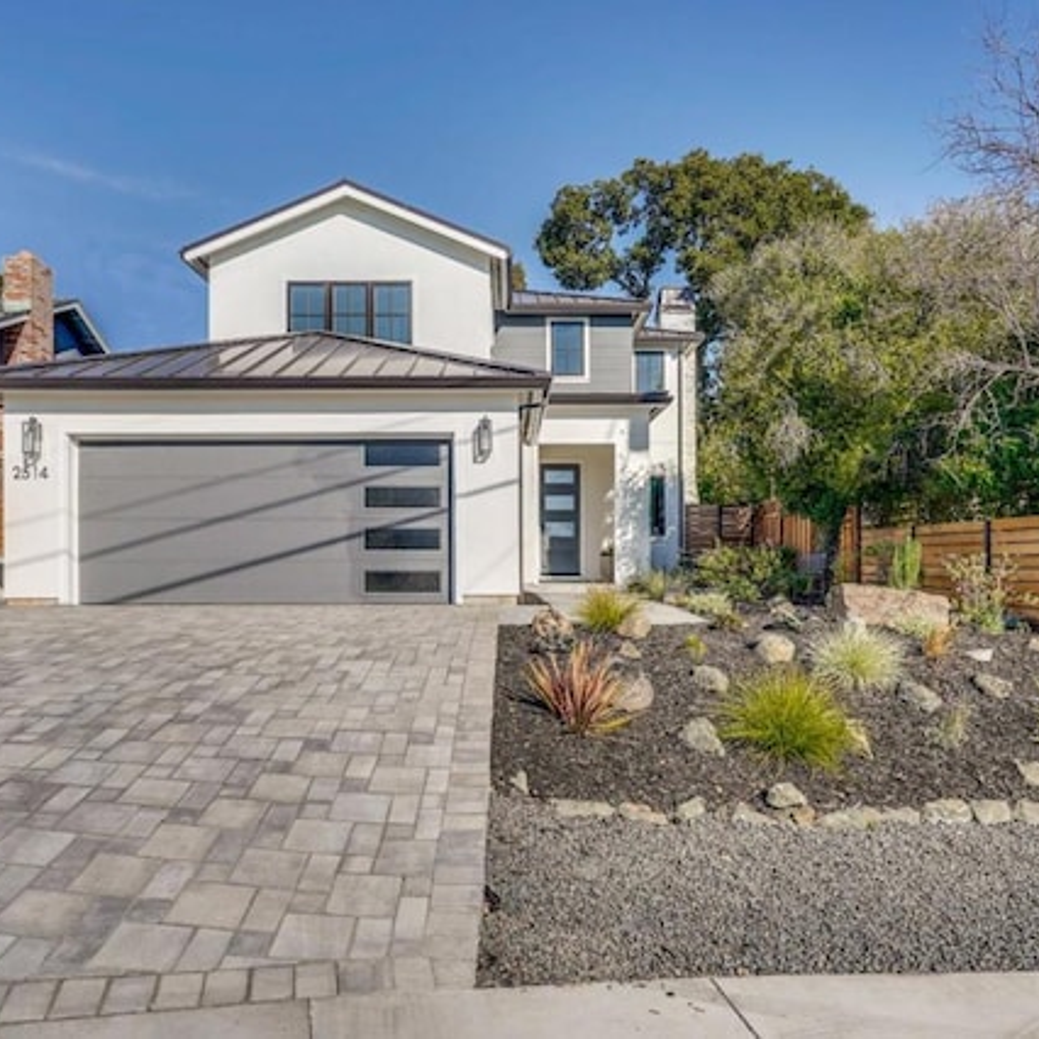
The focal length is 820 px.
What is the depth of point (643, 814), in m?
4.672
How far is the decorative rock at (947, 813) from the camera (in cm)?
491.0
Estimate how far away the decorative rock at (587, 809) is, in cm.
468.4
